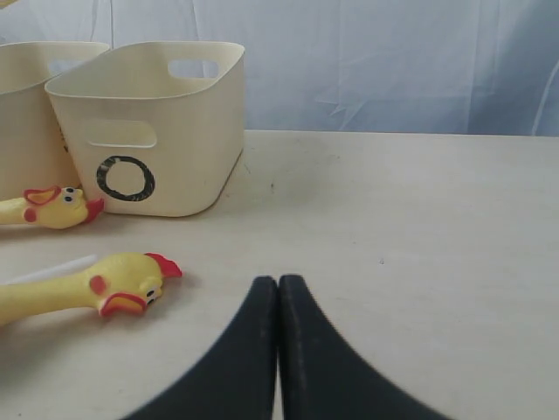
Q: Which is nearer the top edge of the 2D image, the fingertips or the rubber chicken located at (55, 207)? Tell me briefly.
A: The rubber chicken located at (55, 207) is nearer the top of the 2D image than the fingertips.
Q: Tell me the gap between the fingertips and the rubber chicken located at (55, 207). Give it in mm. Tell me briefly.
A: 399 mm, roughly.
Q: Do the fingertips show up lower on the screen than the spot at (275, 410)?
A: No.
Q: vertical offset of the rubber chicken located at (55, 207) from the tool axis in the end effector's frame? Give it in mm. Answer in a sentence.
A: You'd move 100 mm down.
